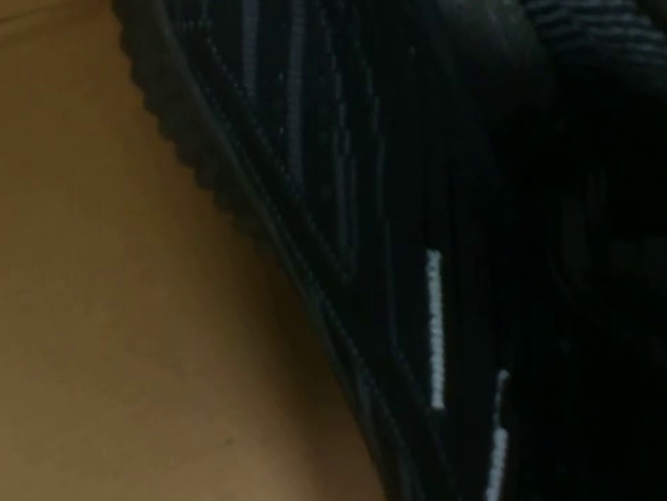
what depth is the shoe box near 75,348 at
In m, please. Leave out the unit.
0.232
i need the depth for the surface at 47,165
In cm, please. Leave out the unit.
23.7
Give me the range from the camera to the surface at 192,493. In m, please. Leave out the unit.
0.230
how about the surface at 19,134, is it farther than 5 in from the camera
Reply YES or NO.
YES
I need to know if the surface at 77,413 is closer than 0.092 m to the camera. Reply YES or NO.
NO
